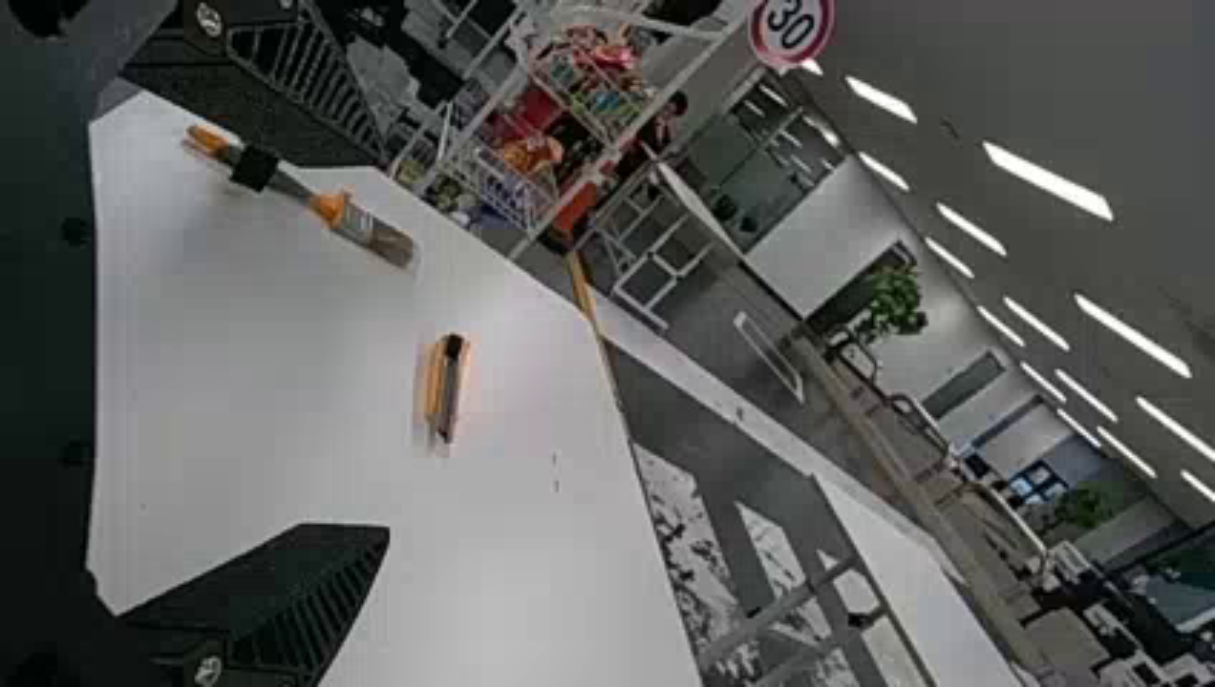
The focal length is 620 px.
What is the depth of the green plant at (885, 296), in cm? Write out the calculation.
Actual size ≈ 71.8 cm
Edge pixels: (880, 271), (894, 333)
Size in pixels = √((894 - 880)² + (333 - 271)²) = 64 px
Distance from the camera = focal length · actual size / size in pixels = 620 · 71.8 / 64 = 695.6 cm
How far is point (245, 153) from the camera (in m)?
0.557
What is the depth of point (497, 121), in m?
1.666
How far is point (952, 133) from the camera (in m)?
5.351
